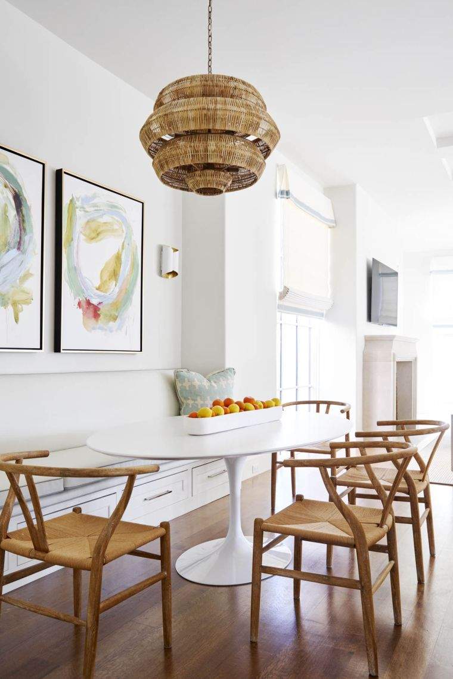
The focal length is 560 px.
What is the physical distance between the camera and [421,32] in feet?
10.8

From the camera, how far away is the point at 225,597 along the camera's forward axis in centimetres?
242

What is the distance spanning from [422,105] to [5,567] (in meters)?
4.12

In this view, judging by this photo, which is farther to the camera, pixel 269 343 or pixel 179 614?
pixel 269 343

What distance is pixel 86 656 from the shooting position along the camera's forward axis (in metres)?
1.63

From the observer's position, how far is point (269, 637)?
2061 mm

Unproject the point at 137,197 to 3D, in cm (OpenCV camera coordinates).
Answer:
(-63, -101, 400)

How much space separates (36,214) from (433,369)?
26.6ft

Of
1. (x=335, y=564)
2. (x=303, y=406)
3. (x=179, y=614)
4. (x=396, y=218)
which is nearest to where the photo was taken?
(x=179, y=614)

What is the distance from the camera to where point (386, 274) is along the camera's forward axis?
743 centimetres

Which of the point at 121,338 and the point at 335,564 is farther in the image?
the point at 121,338

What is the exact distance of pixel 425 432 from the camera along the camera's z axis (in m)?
2.42

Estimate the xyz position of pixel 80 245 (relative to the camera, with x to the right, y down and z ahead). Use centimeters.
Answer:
(-89, -57, 342)

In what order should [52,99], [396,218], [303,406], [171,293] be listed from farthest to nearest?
1. [396,218]
2. [303,406]
3. [171,293]
4. [52,99]

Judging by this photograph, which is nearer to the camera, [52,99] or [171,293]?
[52,99]

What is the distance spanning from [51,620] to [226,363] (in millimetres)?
2402

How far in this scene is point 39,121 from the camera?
319cm

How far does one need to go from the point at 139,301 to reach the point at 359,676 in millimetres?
2744

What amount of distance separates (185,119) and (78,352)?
173 cm

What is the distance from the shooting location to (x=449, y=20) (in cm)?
317

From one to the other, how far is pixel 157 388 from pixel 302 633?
2.17 meters

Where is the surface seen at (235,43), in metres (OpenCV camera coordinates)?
(0.06, -1.79, 3.40)

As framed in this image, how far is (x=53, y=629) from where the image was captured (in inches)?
84.2
